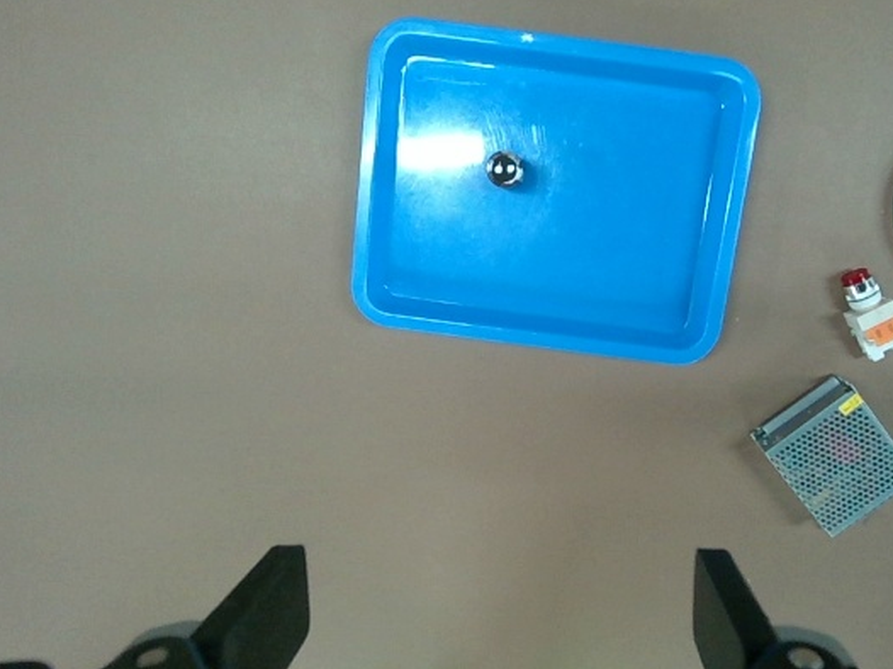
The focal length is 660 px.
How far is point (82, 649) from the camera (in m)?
0.70
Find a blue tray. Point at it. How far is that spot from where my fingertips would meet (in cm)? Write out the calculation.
Where the fingertips would meet: pixel (500, 585), depth ≈ 16.4 cm
Blue tray: pixel (601, 253), depth ≈ 60.7 cm
Ahead = object depth − fingertip depth = 60.7 − 16.4 = 44.3 cm
Right of the fingertips ≈ 6.6 cm
Down from the fingertips ≈ -13.9 cm
Distance = √(ahead² + right² + down²) = √(44.3² + 6.6² + (-13.9)²) = 46.9 cm
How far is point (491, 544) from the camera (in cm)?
66.6
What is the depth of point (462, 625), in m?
0.69
